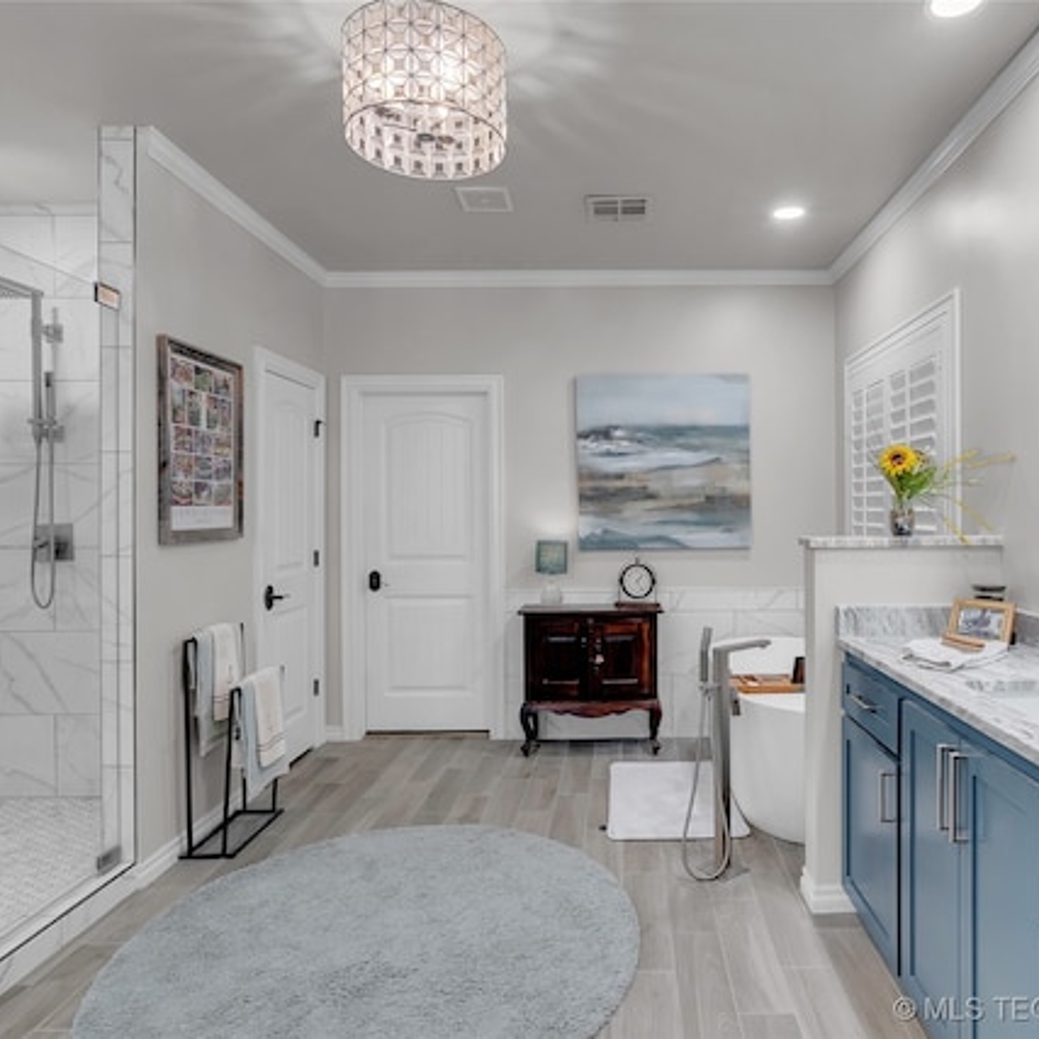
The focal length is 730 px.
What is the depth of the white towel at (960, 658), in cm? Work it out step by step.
Endpoints: (903, 647), (1004, 655)
Physical size ≈ 28.1 cm
Apparent size = √((1004 − 903)² + (655 − 647)²) = 101 px
Distance from the camera = focal length × physical size ÷ apparent size = 730 × 28.1 ÷ 101 = 203.1 cm
